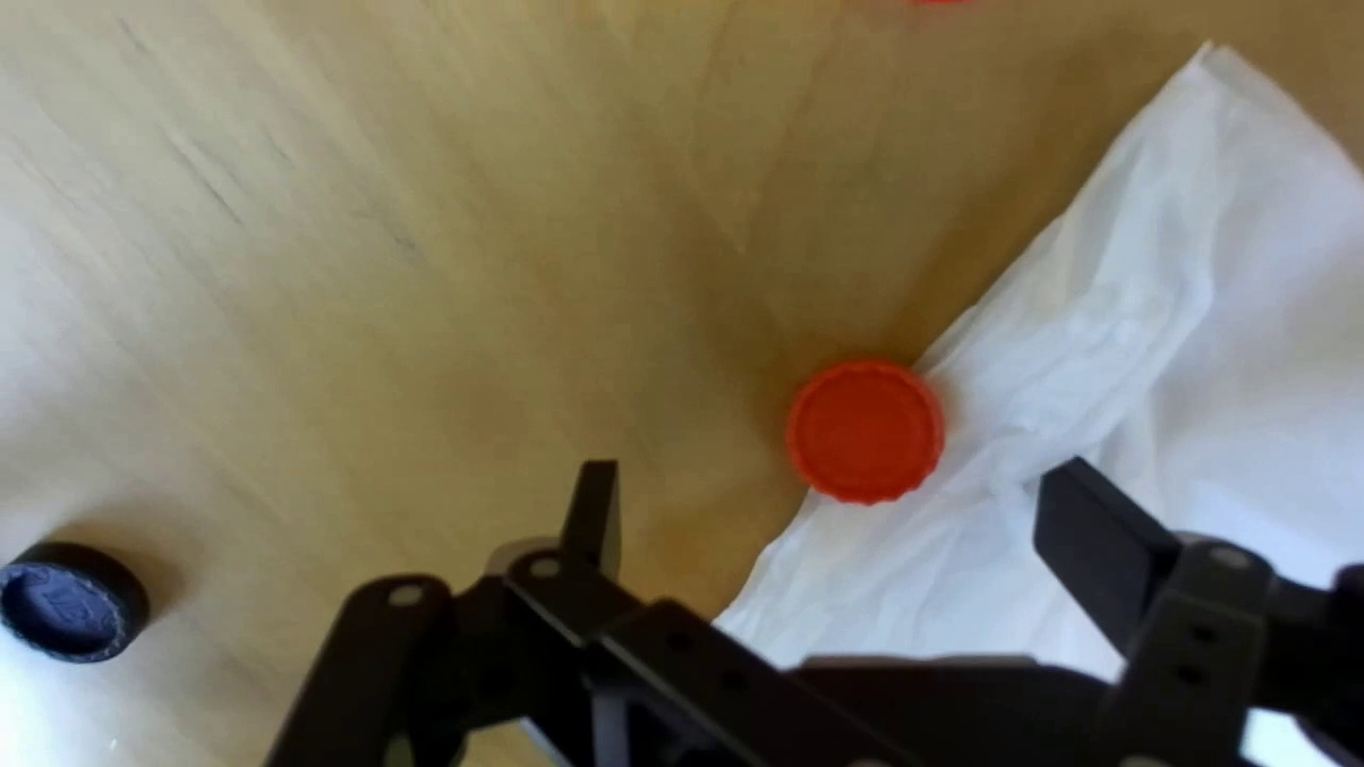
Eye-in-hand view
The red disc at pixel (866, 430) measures 3.2 cm across.
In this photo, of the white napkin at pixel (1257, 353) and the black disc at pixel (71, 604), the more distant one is the black disc.
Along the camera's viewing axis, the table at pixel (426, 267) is 15.3 cm out.
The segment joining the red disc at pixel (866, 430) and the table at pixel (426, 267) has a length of 9.4 cm.
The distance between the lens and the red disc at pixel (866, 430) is 16.2 cm.
